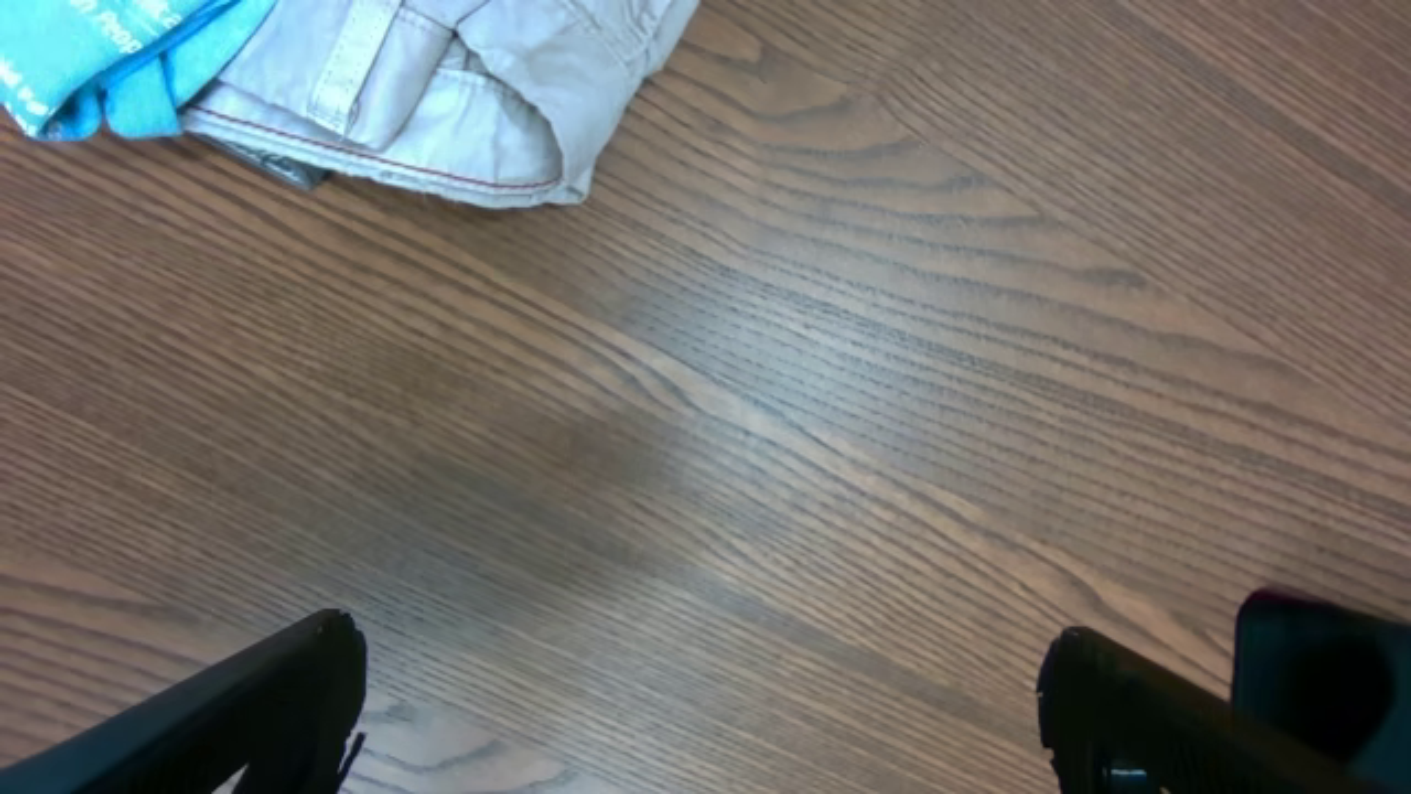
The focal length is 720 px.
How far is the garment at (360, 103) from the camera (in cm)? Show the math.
Real size ≈ 12.8 cm
Endpoints: (195, 103), (627, 103)
Size in pixels = 627 - 195 = 432 px
Distance = focal length * real size / size in pixels = 720 * 12.8 / 432 = 21.3 cm
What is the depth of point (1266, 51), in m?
0.30
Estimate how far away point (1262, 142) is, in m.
0.30
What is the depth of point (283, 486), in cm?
25.9
